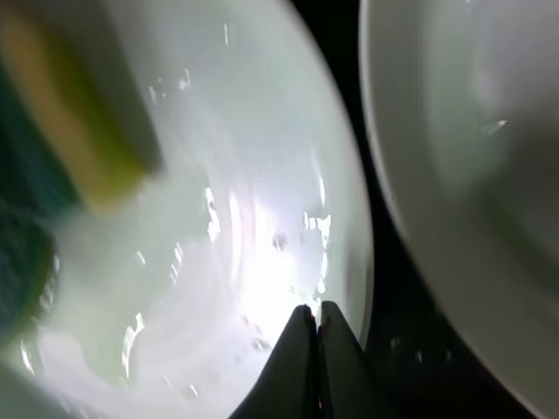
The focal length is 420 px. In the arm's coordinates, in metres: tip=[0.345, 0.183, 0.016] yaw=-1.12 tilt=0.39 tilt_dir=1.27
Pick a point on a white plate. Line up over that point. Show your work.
White plate: at (235, 243)
Where the gripper would land: (328, 298)
Error right in the image ≈ -0.028 m
Error up in the image ≈ 0.014 m
Image right, in the arm's axes = (cos(yaw), sin(yaw)) = (cos(-1.12), sin(-1.12)) = (0.436, -0.900)
Image up, in the arm's axes = (-sin(yaw), cos(yaw)) = (0.900, 0.436)
Move = error right × image right + error up × image up = -0.028 × (0.436, -0.900) + 0.014 × (0.900, 0.436) = (0.000, 0.031) m
New position = tip + move = (0.345, 0.183) + (0.000, 0.031) = (0.345, 0.214) m
Distance to move = √(0.000² + 0.031²) = 0.031 m
Lined up before the move (within 0.02 m)? 0.031 ≥ 0.02, so no
